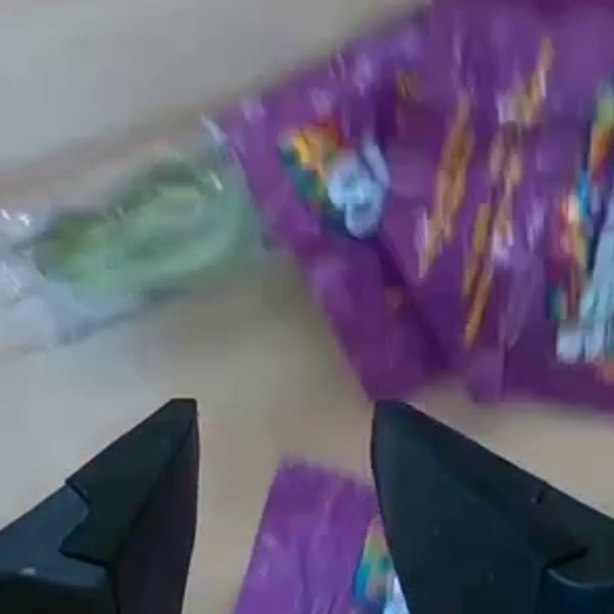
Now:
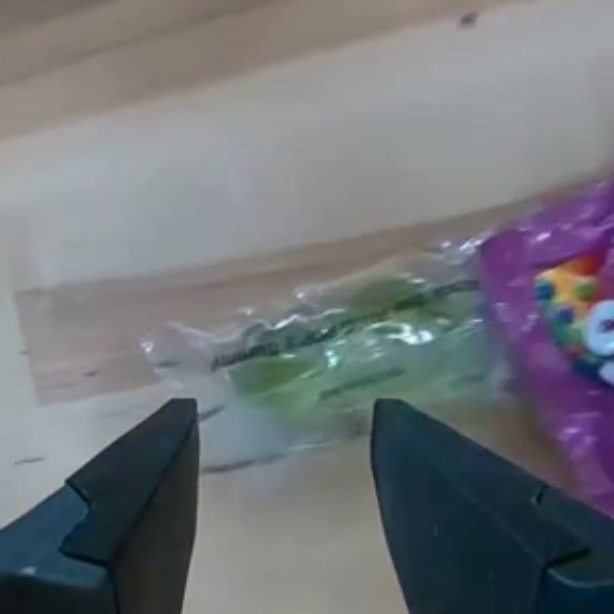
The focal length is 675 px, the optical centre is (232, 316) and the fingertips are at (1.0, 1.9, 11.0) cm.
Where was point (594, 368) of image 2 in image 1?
[338, 221]
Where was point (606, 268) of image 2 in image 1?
[342, 131]
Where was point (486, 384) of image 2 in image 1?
[252, 246]
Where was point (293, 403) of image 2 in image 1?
[91, 280]
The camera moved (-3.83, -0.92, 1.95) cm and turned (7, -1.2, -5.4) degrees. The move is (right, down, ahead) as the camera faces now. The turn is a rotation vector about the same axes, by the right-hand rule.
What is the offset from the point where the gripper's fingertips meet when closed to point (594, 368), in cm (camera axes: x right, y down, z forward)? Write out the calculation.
Match in image 1: (338, 221)
Lens distortion: small
Without the rotation = (338, 221) rotated by (-7, 1.2, 5.4) degrees = (356, 315)
Shift in x = 356 - 594 = -238 px
Pixels from centre = 356 - 232 = 124 px
Depth = (focal length * move right - pixels from centre * move ahead) / shift = (675 * (-3.83) - 124 * 1.95) / (-238) = (-2585.25 - 241.8) / (-238) = -2827.05 / (-238) = 11.9 cm
Right of the camera = (x - centre x) * depth / focal length = (594 - 232) * 11.9 / 675 = 6.4 cm
Down from the camera = (y - centre y) * depth / focal length = (368 - 316) * 11.9 / 675 = 0.9 cm
Offset = (right, down, depth) - fingertips = (6.4, 0.9, 11.9) - (1.0, 1.9, 11.0) = (5.4, -1.0, 0.9) cm
Is that point where the fingertips would close? no
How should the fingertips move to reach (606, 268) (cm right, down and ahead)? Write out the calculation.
Match in image 1: (342, 131)
Lens distortion: small
Without the rotation = (342, 131) rotated by (-7, 1.2, 5.4) degrees = (366, 228)
Shift in x = 366 - 606 = -240 px
Pixels from centre = 366 - 232 = 134 px
Depth = (focal length * move right - pixels from centre * move ahead) / shift = (675 * (-3.83) - 134 * 1.95) / (-240) = (-2585.25 - 261.3) / (-240) = -2846.55 / (-240) = 11.9 cm
Right of the camera = (x - centre x) * depth / focal length = (606 - 232) * 11.9 / 675 = 6.6 cm
Down from the camera = (y - centre y) * depth / focal length = (268 - 316) * 11.9 / 675 = -0.8 cm
Offset = (right, down, depth) - fingertips = (6.6, -0.8, 11.9) - (1.0, 1.9, 11.0) = (5.6, -2.7, 0.9) cm
Is that point where the fingertips would close? no
